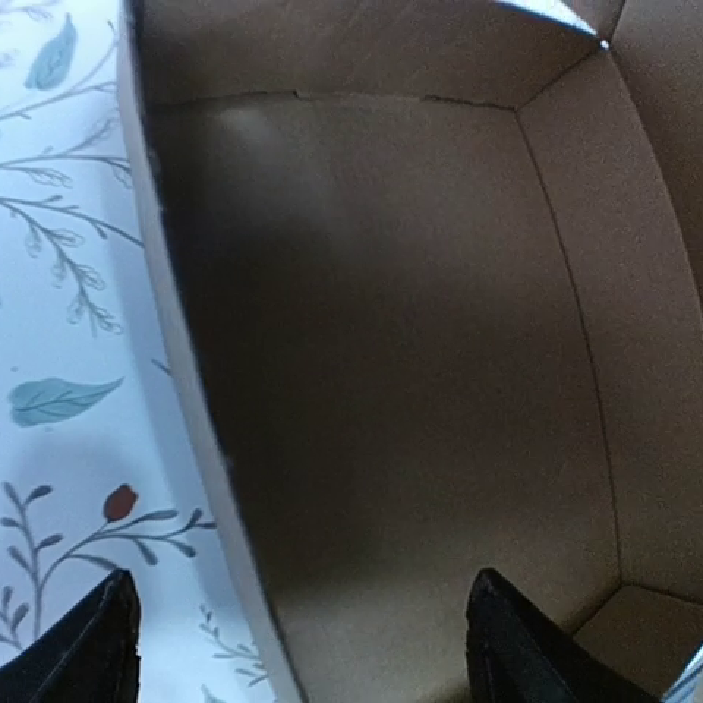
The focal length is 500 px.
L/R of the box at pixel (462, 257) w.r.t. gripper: Right.
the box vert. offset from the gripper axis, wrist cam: 4.1 cm up.
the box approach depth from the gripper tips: 11.5 cm.
